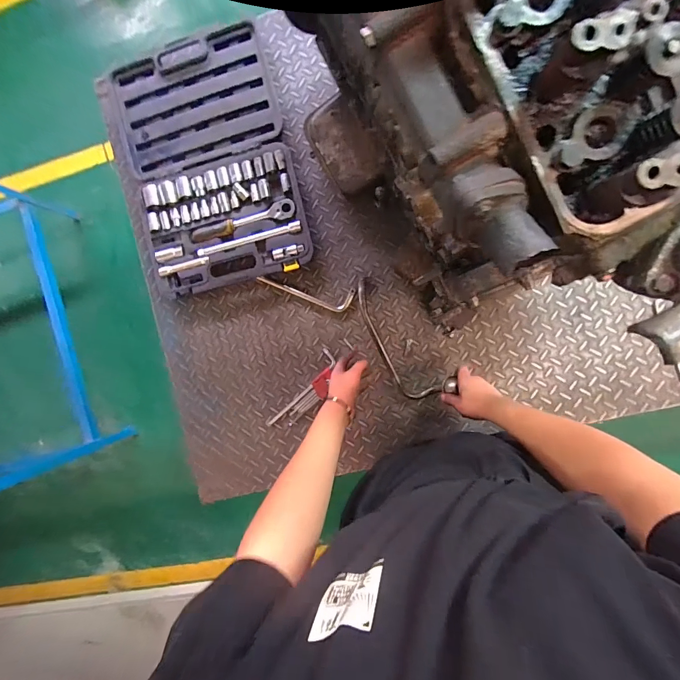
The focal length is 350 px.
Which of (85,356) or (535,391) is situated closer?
(535,391)

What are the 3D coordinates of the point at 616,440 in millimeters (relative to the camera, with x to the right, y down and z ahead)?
(312, 114, 398)

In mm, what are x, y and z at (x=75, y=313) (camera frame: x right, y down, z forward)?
(-1142, -113, 1525)

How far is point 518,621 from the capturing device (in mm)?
189

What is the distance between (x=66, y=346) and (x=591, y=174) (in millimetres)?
1784

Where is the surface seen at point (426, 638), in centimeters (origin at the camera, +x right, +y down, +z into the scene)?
(4.8, 16.4, 19.4)

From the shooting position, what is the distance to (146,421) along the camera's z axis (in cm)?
170.9

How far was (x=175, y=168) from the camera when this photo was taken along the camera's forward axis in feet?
2.670

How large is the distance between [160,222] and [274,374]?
1.444ft

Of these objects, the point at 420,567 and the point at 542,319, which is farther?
the point at 542,319

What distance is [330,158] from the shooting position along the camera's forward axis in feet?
2.377

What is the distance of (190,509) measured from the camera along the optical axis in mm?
1891

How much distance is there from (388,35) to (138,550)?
2363mm

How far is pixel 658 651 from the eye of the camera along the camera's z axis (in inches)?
6.47

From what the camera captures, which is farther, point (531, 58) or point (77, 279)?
point (77, 279)

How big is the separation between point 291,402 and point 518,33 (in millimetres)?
724

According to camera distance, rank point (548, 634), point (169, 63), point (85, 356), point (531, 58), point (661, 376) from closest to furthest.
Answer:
point (548, 634) → point (531, 58) → point (661, 376) → point (169, 63) → point (85, 356)

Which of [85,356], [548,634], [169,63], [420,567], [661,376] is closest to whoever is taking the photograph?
[548,634]

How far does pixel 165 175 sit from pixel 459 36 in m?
0.725

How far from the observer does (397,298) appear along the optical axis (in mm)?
801

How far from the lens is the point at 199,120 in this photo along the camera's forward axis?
0.816 metres

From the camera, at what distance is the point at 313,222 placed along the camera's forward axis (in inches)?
32.42

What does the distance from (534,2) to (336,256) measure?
1.891 feet
